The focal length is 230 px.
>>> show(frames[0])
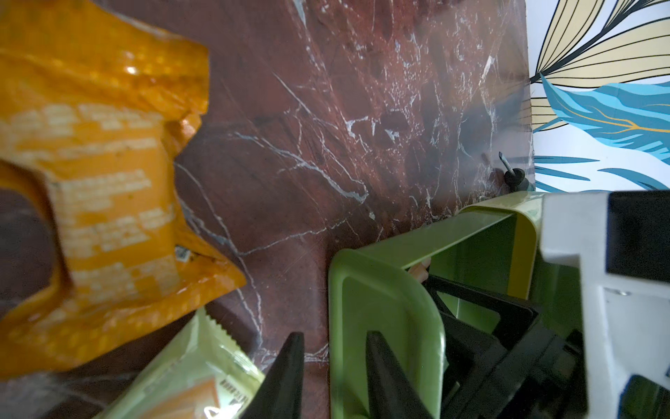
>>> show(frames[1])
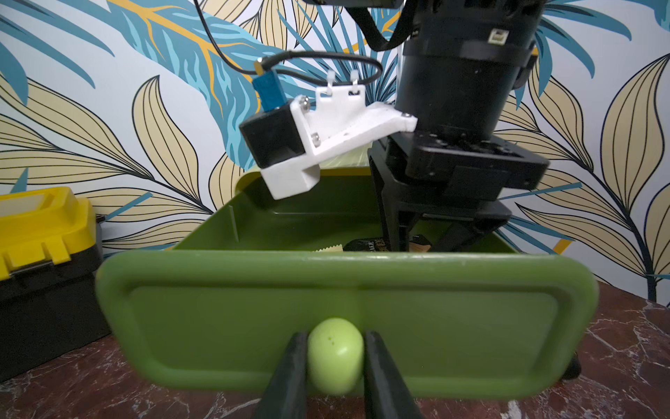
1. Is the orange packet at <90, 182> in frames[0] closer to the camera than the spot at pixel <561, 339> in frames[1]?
yes
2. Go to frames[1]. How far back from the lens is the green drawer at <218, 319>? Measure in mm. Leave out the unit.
96
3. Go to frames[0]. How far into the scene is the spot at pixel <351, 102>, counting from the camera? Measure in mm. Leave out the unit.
142
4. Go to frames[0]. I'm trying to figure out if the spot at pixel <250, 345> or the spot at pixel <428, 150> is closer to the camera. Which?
spot at pixel <250, 345>
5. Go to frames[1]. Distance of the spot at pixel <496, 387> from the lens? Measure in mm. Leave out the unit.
104
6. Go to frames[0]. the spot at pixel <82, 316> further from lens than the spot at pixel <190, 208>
no
